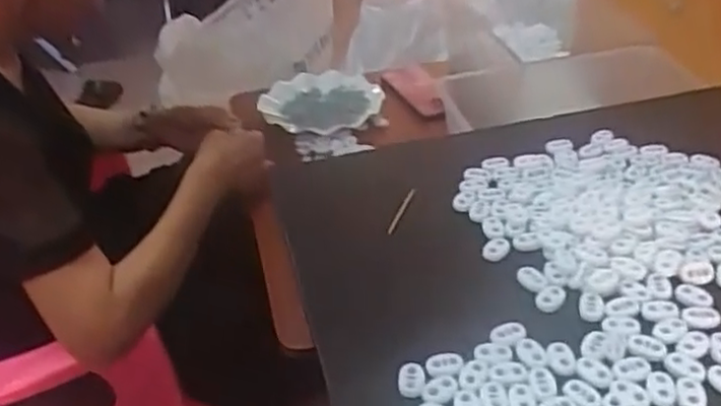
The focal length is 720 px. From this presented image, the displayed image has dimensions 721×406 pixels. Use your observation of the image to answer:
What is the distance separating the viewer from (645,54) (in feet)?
2.919

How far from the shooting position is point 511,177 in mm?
572

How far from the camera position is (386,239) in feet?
2.493

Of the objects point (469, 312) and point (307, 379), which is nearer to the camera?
point (469, 312)

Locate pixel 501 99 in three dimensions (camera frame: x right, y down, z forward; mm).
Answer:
(181, -133, 921)

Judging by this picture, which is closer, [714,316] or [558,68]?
[714,316]

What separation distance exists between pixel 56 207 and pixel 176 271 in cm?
16.9

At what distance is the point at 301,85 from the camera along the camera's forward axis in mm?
1181

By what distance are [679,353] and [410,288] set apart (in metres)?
0.370

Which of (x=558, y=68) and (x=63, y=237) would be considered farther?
(x=558, y=68)

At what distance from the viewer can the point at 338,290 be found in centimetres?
81.7

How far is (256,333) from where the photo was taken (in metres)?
0.902

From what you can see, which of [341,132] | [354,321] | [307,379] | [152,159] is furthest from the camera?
[152,159]

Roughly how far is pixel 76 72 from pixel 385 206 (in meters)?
2.317

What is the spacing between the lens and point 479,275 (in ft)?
2.344

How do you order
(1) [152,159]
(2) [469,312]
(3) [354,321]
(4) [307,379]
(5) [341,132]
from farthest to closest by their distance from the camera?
(1) [152,159]
(5) [341,132]
(4) [307,379]
(3) [354,321]
(2) [469,312]

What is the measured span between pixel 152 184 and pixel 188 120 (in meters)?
0.159

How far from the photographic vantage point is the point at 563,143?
0.602 meters

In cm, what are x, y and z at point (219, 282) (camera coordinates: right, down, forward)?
(-17.1, 9.7, 87.2)

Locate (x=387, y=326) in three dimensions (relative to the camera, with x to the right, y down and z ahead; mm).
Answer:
(30, 137, 798)

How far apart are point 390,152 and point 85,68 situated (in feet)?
7.546

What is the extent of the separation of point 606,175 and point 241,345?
54.1cm

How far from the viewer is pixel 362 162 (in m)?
0.710
